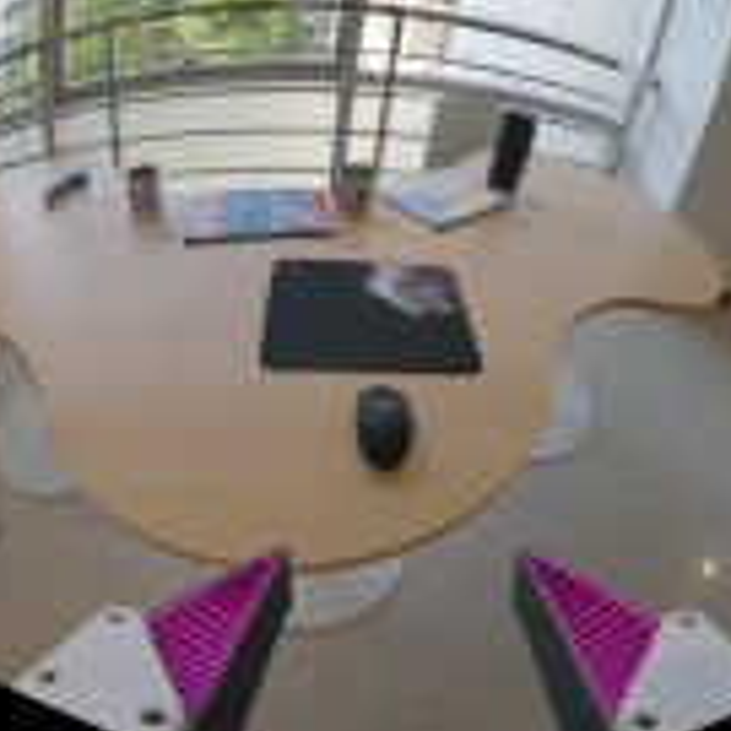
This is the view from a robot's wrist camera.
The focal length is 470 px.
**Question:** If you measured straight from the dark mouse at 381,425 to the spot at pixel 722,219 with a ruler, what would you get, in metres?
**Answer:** 2.468 metres.

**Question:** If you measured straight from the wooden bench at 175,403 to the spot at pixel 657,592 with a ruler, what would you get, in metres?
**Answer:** 1.370 metres.

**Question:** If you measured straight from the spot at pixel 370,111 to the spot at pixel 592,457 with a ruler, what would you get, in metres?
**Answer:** 1.790 metres.

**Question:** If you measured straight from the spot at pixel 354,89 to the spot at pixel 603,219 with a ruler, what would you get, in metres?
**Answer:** 1.414 metres.

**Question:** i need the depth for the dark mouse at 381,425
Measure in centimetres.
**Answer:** 50.3 centimetres.

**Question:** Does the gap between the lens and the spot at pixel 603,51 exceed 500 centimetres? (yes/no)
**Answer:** No.

